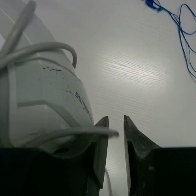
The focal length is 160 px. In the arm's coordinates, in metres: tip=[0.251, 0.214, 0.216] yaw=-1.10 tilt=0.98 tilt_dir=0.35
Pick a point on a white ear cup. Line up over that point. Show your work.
White ear cup: at (43, 94)
Where the gripper would land: (103, 117)
Gap right in the image ≈ -0.050 m
Gap up in the image ≈ 0.017 m
Image right, in the arm's axes = (cos(yaw), sin(yaw)) = (cos(-1.10), sin(-1.10)) = (0.454, -0.891)
Image up, in the arm's axes = (-sin(yaw), cos(yaw)) = (0.891, 0.454)
Move = gap right × image right + gap up × image up = -0.050 × (0.454, -0.891) + 0.017 × (0.891, 0.454) = (-0.008, 0.052) m
Goal = tip + move = (0.251, 0.214) + (-0.008, 0.052) = (0.243, 0.266) m
Distance to move = √((-0.008)² + 0.052²) = 0.053 m
Already lined up (within 0.02 m)? 0.053 ≥ 0.02, so no
